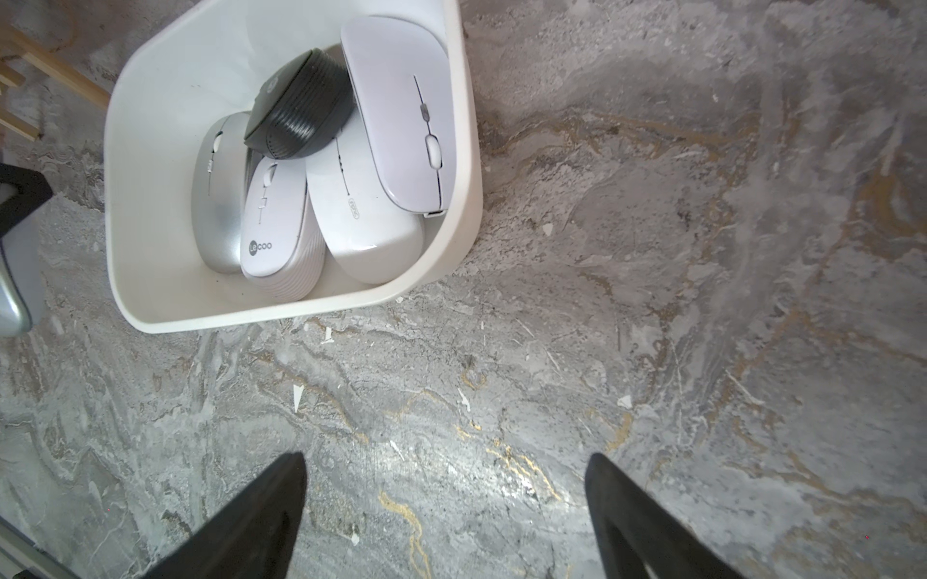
the silver mouse side relative to gripper (left/right)	left
the shallow white plastic storage box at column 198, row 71 relative to gripper (centimetres; use signs: + is left and up and forward)	16.0, 11.0, 17.9
fingertips to the silver mouse along approach axis (centimetres)	18.6
